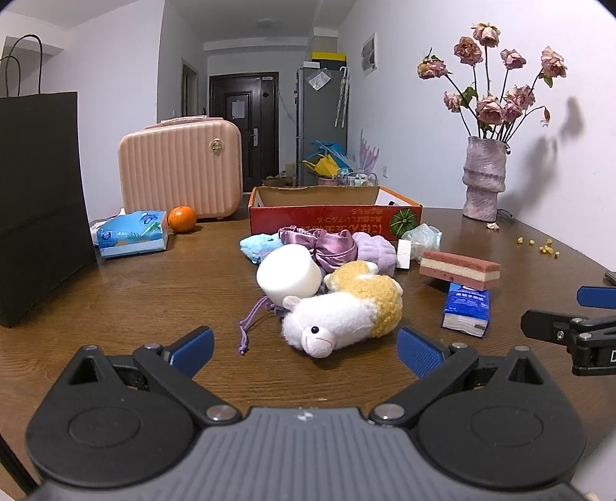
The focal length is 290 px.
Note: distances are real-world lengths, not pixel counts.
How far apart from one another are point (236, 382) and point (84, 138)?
329.1 cm

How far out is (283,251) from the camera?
0.947 ft

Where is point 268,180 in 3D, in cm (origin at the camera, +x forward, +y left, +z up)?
(435.0, 59.2, 119.7)

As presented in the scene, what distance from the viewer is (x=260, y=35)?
343.7 cm

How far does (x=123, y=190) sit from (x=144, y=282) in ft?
1.159

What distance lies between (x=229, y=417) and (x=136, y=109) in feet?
10.068

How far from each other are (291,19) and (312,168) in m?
2.281

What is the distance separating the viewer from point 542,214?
0.657m

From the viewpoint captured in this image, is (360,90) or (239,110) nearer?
(360,90)

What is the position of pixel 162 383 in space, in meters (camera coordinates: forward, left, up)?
(0.069, 0.041, -0.035)

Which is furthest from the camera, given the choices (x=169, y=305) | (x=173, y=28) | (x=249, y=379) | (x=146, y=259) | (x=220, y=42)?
(x=220, y=42)

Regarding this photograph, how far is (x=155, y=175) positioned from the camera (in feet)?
1.905

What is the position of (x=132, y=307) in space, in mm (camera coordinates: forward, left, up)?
(313, 220, -62)

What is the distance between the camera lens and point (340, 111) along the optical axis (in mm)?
2877

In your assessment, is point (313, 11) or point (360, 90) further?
point (313, 11)

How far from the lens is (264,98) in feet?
13.828

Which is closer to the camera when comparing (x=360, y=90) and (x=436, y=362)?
(x=436, y=362)

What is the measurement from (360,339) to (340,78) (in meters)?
3.214

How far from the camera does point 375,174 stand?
2158 millimetres

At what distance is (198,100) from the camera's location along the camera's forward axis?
357.5cm

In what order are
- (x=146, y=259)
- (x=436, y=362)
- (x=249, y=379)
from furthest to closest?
(x=146, y=259) > (x=249, y=379) > (x=436, y=362)

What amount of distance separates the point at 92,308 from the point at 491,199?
92.4 cm

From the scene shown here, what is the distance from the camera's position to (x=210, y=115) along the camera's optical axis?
4208 millimetres
